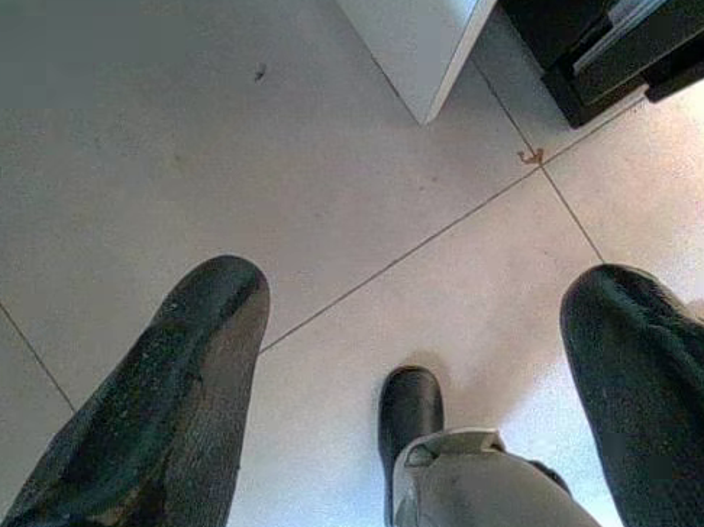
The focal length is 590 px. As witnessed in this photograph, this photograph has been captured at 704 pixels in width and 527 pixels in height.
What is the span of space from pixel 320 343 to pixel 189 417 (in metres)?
0.564

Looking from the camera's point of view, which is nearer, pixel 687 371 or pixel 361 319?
pixel 687 371

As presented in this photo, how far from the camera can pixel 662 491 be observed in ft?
0.230

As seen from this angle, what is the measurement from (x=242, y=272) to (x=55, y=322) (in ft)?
1.992

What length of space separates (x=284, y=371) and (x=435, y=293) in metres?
0.180

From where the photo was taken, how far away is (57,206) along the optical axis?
0.628 meters

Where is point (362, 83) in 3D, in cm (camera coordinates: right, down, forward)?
(1.2, -19.0, 61.9)

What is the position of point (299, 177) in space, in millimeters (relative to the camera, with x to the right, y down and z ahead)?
(-55, -90, 620)

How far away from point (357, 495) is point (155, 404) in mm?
594

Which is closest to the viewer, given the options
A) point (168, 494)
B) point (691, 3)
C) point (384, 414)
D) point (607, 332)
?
point (168, 494)

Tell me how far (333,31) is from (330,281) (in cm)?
26.5

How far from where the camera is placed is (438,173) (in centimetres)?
61.3

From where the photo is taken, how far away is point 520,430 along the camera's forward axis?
61.7 centimetres

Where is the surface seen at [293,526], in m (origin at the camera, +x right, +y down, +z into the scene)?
(-0.061, 0.275, 0.612)

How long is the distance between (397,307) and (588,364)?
1.743 ft

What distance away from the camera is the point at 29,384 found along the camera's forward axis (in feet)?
2.056

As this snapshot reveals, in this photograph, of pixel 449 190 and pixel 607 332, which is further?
pixel 449 190

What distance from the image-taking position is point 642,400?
75mm

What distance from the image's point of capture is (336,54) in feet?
2.039

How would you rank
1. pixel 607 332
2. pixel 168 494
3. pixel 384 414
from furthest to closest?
pixel 384 414
pixel 607 332
pixel 168 494

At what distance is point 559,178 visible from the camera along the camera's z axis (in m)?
0.630

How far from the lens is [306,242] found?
61.7 centimetres

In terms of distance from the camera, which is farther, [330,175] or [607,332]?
[330,175]
